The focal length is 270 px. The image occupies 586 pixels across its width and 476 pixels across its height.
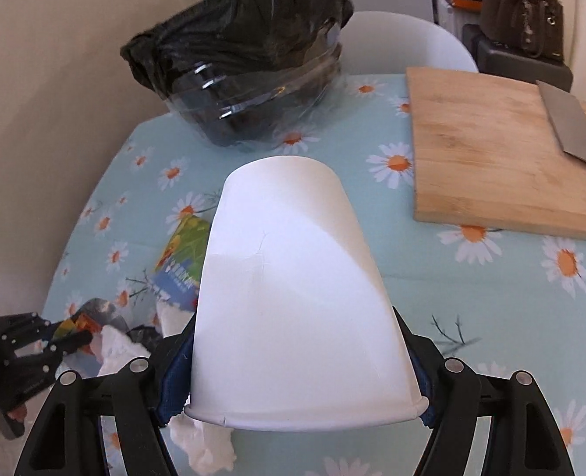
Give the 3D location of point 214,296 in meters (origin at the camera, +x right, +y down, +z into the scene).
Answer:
(-0.028, 0.021, 0.093)

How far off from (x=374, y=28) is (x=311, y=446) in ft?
1.829

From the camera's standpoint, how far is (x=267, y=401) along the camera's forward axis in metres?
0.070

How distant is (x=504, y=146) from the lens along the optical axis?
7.70 inches

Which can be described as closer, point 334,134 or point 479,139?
point 479,139

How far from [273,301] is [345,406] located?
40 mm

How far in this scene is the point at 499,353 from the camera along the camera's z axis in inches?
5.48

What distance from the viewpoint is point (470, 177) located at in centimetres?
19.5

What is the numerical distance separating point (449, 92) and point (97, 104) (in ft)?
2.266

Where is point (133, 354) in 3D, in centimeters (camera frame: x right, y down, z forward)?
(-11.1, 8.1, 15.1)

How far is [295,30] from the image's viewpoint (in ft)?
0.611

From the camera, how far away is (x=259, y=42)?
0.600 ft

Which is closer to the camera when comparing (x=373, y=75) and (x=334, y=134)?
(x=334, y=134)

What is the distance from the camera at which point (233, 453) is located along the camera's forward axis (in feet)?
0.511

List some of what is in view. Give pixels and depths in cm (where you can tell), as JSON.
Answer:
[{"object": "black bag", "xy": [245, 78], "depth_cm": 21.1}, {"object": "white chair", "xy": [403, 38], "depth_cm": 32.9}, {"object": "wooden cutting board", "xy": [499, 148], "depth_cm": 19.7}, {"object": "upturned white paper cup", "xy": [293, 301], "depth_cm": 8.3}, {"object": "cleaver", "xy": [578, 143]}]

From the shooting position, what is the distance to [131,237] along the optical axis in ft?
1.062

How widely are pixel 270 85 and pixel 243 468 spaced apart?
33.5cm

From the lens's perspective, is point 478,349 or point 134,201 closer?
point 478,349
